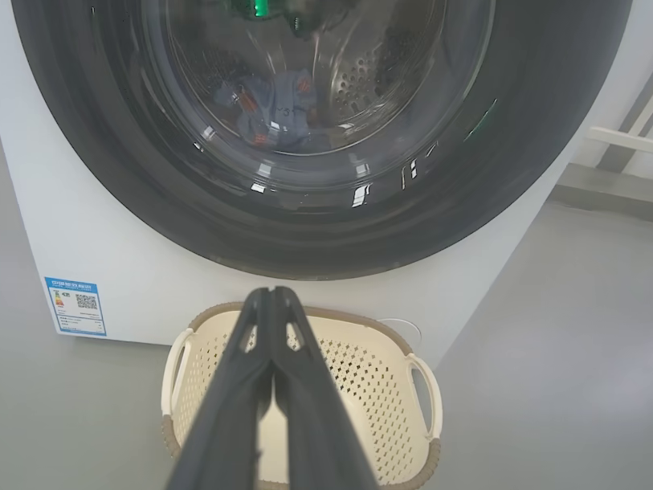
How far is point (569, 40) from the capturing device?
1.006 feet

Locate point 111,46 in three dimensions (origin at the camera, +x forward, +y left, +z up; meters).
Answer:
(0.299, 0.181, 0.168)

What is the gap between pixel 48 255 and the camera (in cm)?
43.0

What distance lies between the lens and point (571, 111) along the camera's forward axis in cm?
33.9

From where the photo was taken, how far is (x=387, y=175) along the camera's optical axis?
0.395 metres

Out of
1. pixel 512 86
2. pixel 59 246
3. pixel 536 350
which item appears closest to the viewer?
pixel 512 86

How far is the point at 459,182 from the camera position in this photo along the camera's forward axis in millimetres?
380

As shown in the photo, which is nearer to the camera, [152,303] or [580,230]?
[152,303]

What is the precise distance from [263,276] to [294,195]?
0.102 m

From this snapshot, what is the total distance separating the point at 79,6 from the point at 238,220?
22.5 cm

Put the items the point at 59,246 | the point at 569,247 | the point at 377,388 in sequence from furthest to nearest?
the point at 569,247 > the point at 377,388 > the point at 59,246

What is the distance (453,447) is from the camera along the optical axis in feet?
1.803

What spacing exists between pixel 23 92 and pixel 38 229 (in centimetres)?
16.0

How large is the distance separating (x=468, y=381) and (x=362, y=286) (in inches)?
10.97

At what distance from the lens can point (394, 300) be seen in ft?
1.735

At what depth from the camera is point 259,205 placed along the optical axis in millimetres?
386

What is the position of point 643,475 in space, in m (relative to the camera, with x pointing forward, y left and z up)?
(0.578, -0.438, -0.320)

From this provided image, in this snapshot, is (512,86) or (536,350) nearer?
(512,86)

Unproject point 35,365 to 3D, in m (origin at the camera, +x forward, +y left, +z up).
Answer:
(0.494, 0.400, -0.168)

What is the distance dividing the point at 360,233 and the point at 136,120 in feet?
0.787

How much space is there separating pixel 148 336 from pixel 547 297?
0.806 m

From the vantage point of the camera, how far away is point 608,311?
896mm

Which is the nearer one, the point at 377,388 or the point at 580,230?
the point at 377,388
